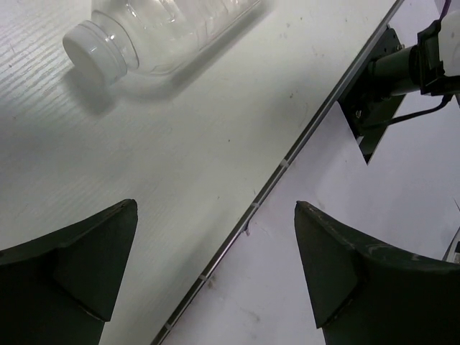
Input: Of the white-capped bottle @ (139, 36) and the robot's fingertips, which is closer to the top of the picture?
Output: the white-capped bottle @ (139, 36)
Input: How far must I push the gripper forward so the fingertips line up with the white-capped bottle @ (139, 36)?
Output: approximately 4.5 in
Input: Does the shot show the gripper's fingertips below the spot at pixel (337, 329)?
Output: no
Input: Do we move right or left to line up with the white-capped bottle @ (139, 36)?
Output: left
